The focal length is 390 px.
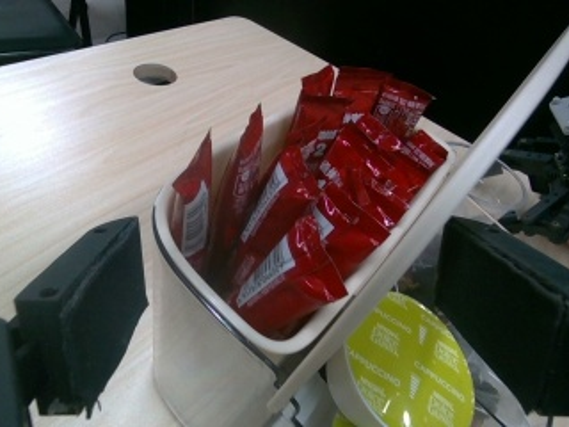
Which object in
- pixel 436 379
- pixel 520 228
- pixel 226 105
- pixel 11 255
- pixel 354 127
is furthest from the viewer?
pixel 226 105

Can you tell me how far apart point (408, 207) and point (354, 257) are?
0.148ft

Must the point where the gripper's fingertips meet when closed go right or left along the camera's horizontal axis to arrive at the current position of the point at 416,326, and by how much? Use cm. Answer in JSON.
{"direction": "right", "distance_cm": 5.0}

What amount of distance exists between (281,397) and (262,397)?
0.055ft

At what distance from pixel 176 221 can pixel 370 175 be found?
8.3 cm

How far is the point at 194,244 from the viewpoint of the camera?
0.442 ft

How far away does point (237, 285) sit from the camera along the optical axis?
15.7 cm

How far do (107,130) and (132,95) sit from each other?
67 mm

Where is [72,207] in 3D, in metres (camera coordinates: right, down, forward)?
(-0.161, -0.005, 0.278)

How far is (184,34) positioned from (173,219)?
18.71 inches

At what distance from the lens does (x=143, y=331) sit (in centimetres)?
23.2

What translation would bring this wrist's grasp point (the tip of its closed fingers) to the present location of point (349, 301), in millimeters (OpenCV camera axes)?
(21, 21, 13)

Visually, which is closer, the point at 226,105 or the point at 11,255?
the point at 11,255

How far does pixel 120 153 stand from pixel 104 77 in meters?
0.129

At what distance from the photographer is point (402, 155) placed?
20.6 centimetres

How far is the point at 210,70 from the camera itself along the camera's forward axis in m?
0.473

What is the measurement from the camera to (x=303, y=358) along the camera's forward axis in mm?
113

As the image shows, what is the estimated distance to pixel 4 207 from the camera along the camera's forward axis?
0.261 meters

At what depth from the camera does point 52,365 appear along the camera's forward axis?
0.061 meters

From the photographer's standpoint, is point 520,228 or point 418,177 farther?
point 520,228

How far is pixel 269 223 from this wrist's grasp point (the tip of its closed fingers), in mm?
27

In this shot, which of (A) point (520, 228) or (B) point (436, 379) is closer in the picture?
(B) point (436, 379)

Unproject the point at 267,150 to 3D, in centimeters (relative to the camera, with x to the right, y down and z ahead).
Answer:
(-0.8, -2.8, 17.4)

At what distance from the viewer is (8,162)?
0.950 ft

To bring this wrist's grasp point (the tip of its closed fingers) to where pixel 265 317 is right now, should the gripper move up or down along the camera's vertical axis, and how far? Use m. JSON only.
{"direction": "down", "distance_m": 0.027}

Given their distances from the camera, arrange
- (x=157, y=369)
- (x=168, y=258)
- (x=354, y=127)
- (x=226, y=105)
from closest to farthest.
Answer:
(x=168, y=258) < (x=354, y=127) < (x=157, y=369) < (x=226, y=105)

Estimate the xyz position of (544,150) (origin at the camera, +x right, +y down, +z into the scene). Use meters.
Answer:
(0.262, -0.064, 0.413)
